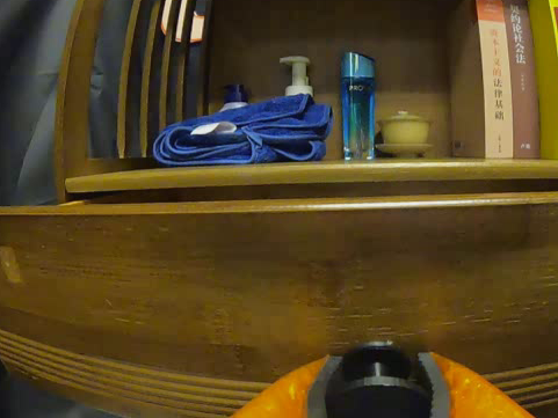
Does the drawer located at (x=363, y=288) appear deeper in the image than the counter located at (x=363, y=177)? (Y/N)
N
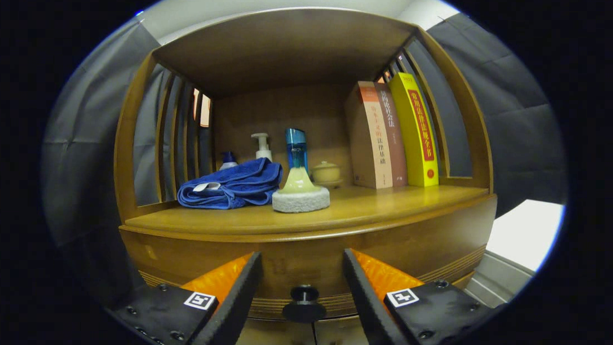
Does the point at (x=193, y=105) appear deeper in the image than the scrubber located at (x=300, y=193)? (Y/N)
Y
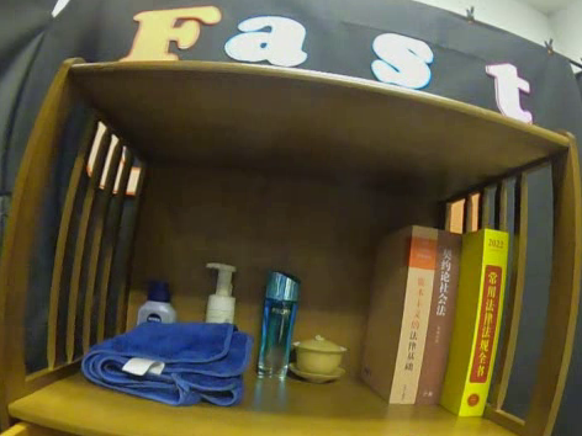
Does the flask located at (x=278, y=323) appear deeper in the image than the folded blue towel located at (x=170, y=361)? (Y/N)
Y
